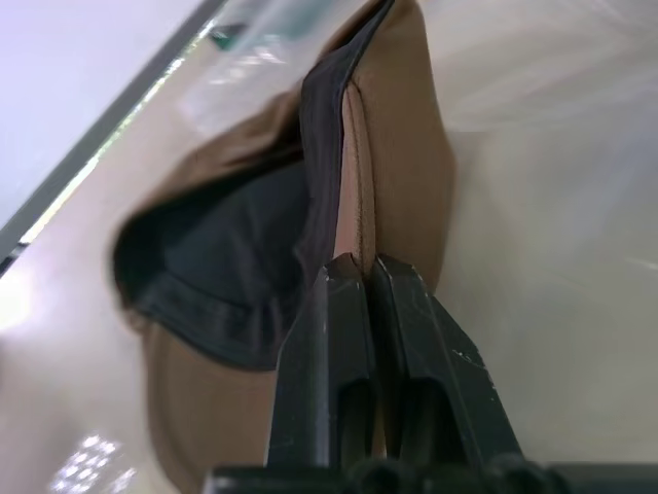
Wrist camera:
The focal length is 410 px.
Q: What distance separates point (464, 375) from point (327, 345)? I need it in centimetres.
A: Straight line: 2.2 cm.
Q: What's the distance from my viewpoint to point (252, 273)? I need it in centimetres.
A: 21.2 cm.
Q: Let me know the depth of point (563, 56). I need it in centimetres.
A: Close to 18.2 cm.
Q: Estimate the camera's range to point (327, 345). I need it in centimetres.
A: Somewhere near 6.4 cm.
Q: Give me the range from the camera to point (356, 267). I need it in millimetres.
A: It's 85 mm away.
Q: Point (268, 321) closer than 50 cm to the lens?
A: yep
